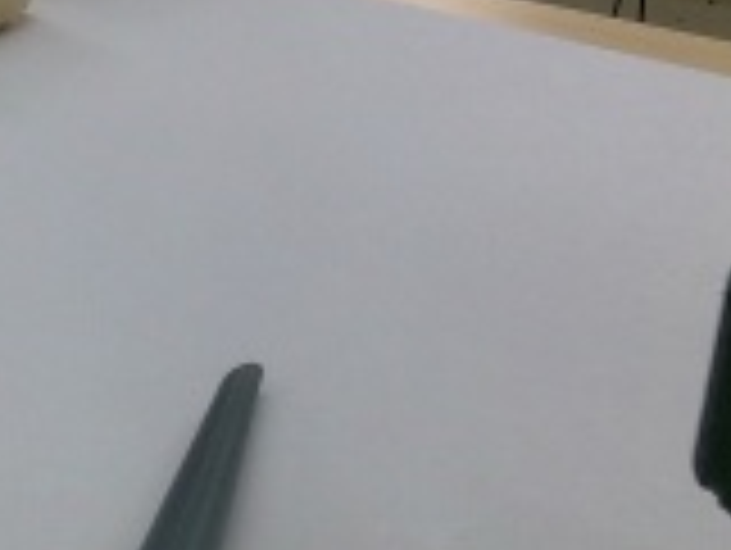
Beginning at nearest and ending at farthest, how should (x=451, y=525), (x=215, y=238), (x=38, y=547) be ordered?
(x=38, y=547) < (x=451, y=525) < (x=215, y=238)

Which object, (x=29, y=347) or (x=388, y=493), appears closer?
(x=388, y=493)

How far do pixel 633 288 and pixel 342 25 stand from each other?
218 millimetres

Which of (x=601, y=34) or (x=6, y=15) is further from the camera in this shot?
(x=601, y=34)

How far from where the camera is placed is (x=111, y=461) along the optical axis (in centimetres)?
21.9

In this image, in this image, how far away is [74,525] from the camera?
20.3 centimetres

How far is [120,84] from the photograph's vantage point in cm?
38.8

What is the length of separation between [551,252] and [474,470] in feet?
0.325

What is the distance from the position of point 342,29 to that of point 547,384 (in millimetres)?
245

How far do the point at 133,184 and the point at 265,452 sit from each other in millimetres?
129

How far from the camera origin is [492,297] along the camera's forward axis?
11.40 inches

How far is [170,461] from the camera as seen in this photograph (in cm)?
22.2

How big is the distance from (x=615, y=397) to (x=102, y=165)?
7.03 inches

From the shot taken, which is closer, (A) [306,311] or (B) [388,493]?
(B) [388,493]

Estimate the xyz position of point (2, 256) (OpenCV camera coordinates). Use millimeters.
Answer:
(-107, -5, 280)

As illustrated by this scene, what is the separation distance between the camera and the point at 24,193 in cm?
31.2

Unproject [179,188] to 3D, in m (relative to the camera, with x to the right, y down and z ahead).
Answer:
(-0.062, -0.029, 0.323)

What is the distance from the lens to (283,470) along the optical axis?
225mm

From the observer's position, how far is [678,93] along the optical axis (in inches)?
16.44

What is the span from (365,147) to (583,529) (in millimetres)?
174

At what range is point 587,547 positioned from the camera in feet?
0.717

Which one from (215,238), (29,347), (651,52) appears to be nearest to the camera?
(29,347)

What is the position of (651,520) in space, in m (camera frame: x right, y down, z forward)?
(0.057, 0.051, 0.227)
